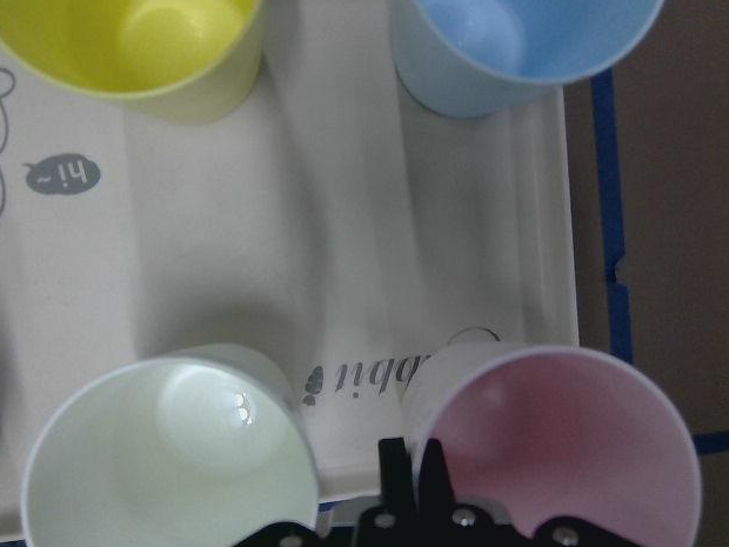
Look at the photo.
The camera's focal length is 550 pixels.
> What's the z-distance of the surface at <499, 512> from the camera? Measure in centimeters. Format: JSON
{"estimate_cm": 12.5}
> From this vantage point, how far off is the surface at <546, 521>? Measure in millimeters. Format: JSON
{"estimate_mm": 110}
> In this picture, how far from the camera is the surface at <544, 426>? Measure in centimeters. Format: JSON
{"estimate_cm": 20.5}
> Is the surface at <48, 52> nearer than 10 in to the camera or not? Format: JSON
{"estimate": true}
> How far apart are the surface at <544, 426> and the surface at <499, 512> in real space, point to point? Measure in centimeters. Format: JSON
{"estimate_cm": 8.8}
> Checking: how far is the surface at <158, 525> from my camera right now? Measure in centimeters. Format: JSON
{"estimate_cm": 18.4}
